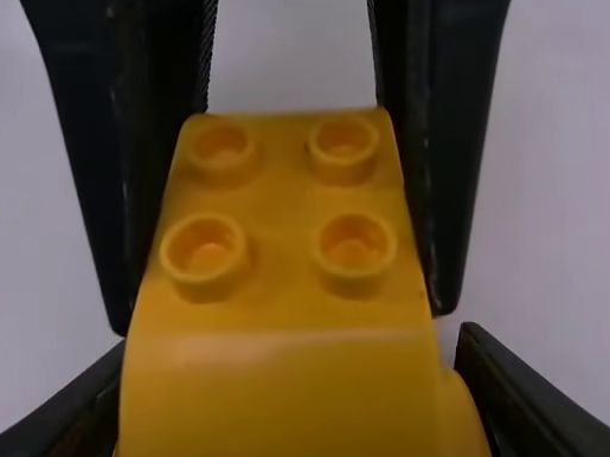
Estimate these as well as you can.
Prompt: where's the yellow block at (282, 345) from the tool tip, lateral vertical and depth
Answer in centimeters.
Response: 0.3 centimeters to the left, 3.5 centimeters up and 3.3 centimeters back

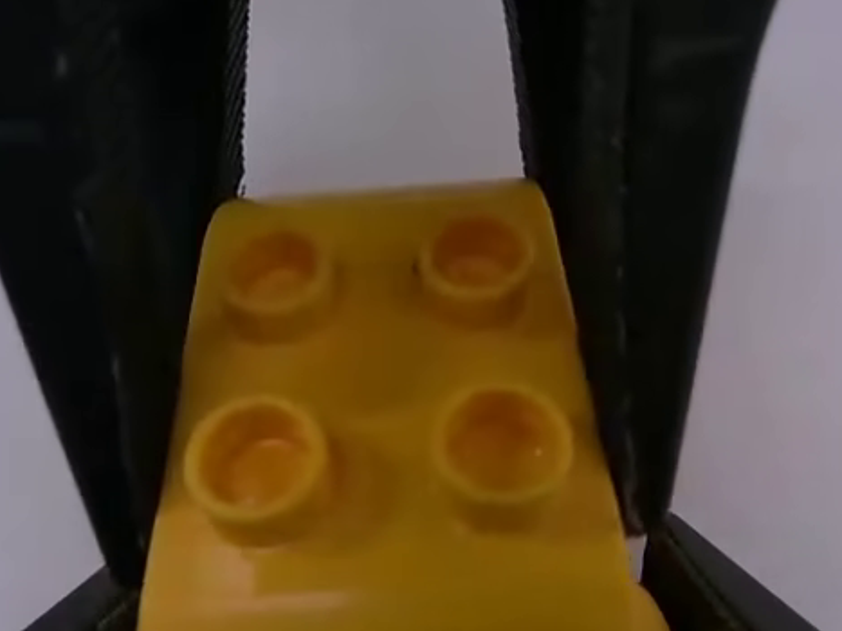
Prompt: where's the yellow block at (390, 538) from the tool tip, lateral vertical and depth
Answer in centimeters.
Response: 0.2 centimeters to the left, 3.4 centimeters up and 3.1 centimeters back

